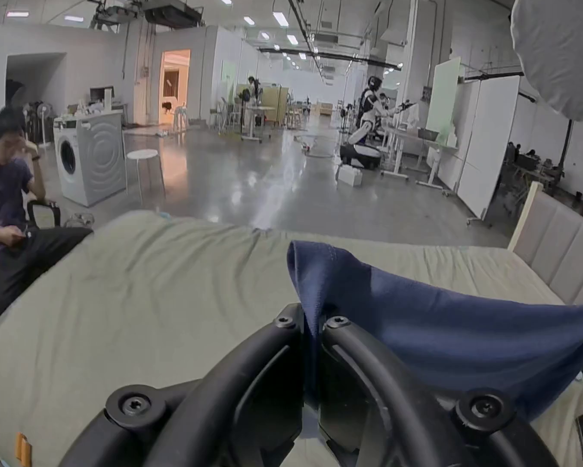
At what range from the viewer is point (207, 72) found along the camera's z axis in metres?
5.437

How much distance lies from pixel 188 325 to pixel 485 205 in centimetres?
303.0

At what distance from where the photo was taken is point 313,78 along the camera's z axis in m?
5.788

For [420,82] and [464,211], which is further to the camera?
[420,82]

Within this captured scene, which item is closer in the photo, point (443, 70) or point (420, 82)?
point (443, 70)

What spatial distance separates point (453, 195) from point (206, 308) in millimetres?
3774

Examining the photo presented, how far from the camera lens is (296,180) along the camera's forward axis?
10.259 feet

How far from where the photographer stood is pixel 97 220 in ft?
5.543

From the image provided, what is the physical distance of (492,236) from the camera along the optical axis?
210.7 cm

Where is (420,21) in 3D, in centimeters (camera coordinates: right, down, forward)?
(288.8, -474.3, 358.2)

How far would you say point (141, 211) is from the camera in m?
1.042

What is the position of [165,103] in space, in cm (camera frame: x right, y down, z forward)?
(-377.2, -361.6, 588.8)

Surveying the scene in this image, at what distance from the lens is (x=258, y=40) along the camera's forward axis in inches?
224.70

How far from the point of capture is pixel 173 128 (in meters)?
5.448

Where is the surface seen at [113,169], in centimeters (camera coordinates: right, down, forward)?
(-181.1, -56.6, 200.4)

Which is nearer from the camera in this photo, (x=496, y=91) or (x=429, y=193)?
(x=496, y=91)

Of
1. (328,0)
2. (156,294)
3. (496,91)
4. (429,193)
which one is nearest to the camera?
(156,294)

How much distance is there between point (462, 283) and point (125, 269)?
119.0 cm

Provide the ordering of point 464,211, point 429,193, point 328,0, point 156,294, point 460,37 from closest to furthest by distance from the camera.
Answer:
point 156,294 < point 464,211 < point 429,193 < point 460,37 < point 328,0

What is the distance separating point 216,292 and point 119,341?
0.311 m

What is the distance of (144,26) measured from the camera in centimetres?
432.7

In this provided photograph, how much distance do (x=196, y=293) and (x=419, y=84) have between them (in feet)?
19.520

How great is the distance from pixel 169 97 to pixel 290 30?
4.092m
